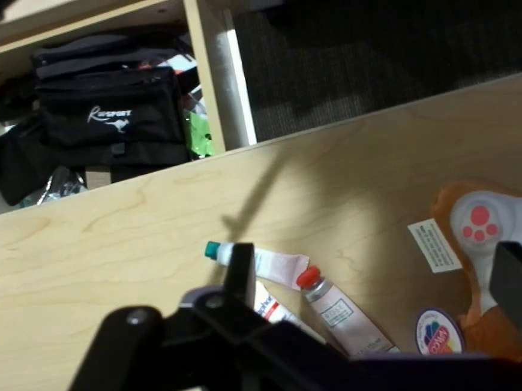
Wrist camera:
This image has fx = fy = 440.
Query: So the gripper opens to 20 cm. Is the black pouch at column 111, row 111 narrow enough for it? Reply YES or NO.
Result: YES.
Query: Horizontally speaking, does the black pouch need to move left or right to be in the middle of the image?
Result: right
Query: If the green cap at column 212, row 244 is the reference, is the black pouch closer to the camera or farther away?
Result: farther
Query: With respect to the image's vertical axis, is the black pouch displaced down or up from the green cap at column 212, row 244?
Result: up
Query: To place the black pouch at the green cap at column 212, row 244, which direction across the image would it travel, left or right?
Result: right
